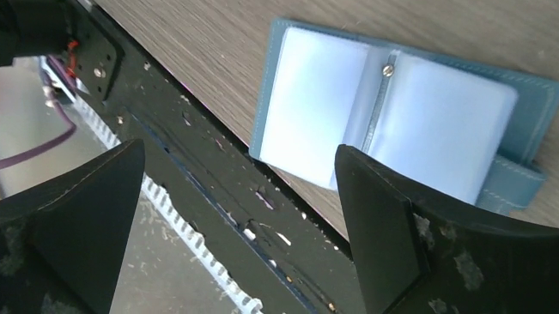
sideways offset the blue cover at (515, 179) vs gripper
Reply in plain English. The horizontal offset in the image from the tool tip to the blue cover at (515, 179) is 13.2 centimetres right.
